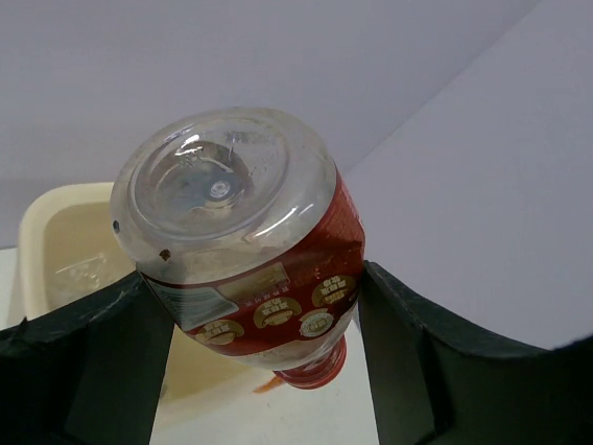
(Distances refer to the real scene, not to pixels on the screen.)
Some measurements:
<question>Find the distance between the point at (161, 203) and the point at (131, 99). Roughly is fine.</question>
<answer>34 cm</answer>
<question>How long would a straight line from the point at (548, 217) to the point at (116, 289) be? Roughly is fine.</question>
<answer>66 cm</answer>
<question>What's the z-distance of the point at (194, 2) from the camera? Roughly is fine.</question>
<answer>34 cm</answer>
<question>From where the camera sits, does the point at (161, 203) lie nearer than the point at (577, 45)? Answer yes or no.</question>
<answer>yes</answer>
<question>How far from the camera would you say the point at (551, 185) is? Roughly is fine.</question>
<answer>60 cm</answer>
<question>Find the distance between the point at (194, 2) and the point at (577, 45). Roughly is fine.</question>
<answer>52 cm</answer>
